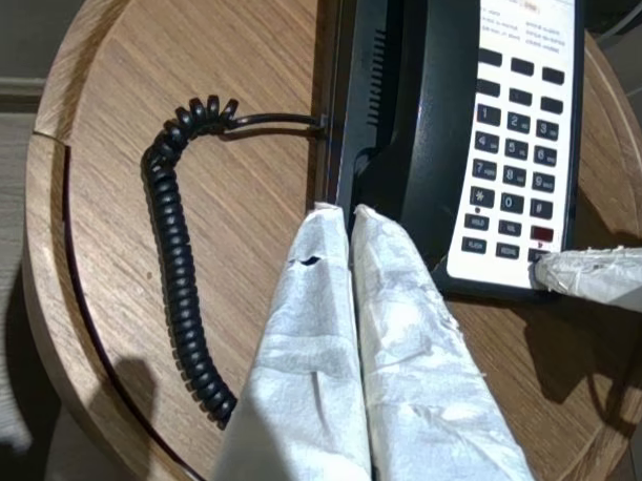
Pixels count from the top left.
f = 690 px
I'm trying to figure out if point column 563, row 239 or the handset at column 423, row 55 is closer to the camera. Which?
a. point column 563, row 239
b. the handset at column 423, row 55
b
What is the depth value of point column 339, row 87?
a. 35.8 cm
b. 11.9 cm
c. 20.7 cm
a
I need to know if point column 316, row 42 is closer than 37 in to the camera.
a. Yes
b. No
a
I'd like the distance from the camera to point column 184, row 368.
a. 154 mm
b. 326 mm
b
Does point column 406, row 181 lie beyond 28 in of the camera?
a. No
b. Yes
a
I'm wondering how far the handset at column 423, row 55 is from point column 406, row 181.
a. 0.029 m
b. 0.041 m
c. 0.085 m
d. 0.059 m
d
